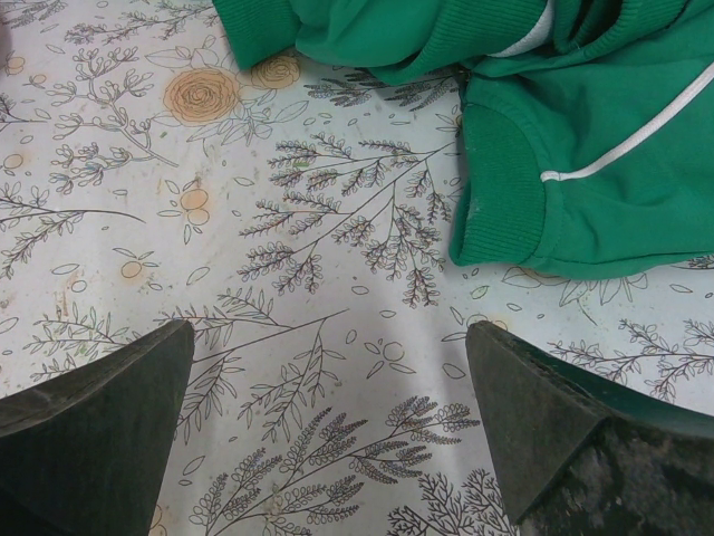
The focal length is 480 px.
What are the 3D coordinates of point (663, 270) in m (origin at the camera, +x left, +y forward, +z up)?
(-0.131, 0.213, -0.001)

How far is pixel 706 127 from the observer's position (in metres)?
0.172

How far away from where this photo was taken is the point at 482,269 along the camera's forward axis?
0.210 m

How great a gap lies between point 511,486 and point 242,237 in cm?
14.5

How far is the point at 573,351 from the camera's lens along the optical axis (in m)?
0.195

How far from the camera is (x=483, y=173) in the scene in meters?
0.197

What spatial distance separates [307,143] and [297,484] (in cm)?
15.3

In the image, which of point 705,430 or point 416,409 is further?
point 416,409

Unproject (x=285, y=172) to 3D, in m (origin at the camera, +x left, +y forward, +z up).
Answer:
(0.035, 0.228, 0.045)

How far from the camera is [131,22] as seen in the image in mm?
270

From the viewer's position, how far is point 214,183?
223mm

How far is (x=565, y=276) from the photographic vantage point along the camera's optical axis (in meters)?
0.196

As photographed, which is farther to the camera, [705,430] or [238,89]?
[238,89]

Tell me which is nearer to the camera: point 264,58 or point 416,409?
point 416,409

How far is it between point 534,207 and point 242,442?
0.457 ft

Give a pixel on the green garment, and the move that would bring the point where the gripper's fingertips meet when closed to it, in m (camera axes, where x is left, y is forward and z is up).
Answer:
(510, 184), offset (-0.068, 0.042, 0.052)

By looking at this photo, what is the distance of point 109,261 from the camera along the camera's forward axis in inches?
7.98

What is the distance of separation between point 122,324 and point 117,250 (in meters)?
0.035
